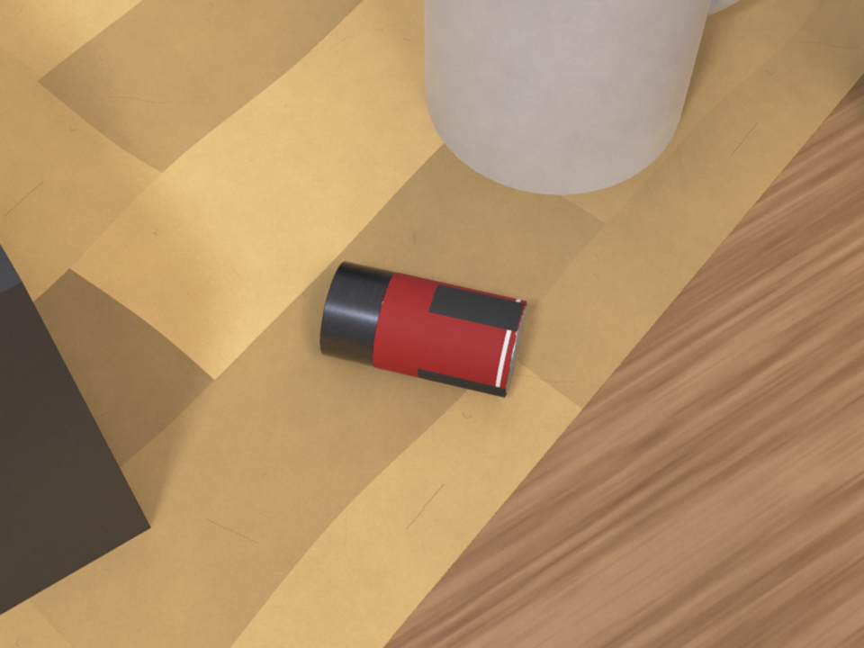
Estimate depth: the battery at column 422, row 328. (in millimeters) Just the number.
333

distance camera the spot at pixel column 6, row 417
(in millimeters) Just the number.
257

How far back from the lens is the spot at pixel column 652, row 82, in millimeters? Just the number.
348

